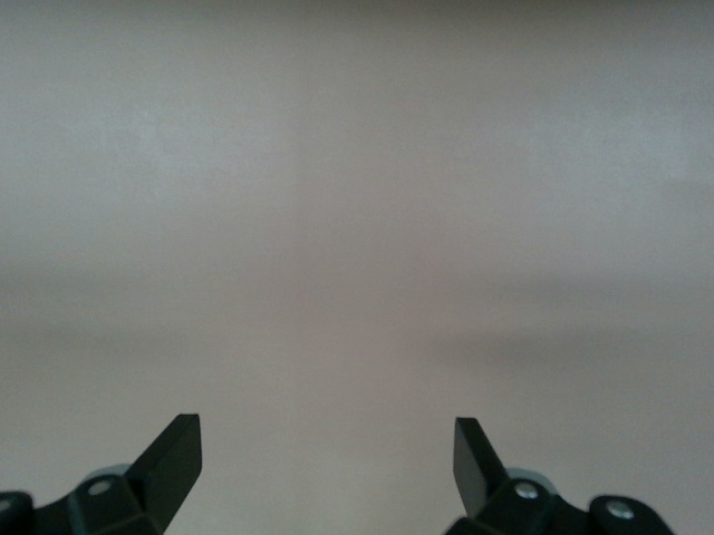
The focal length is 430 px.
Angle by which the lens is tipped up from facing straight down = 10 degrees
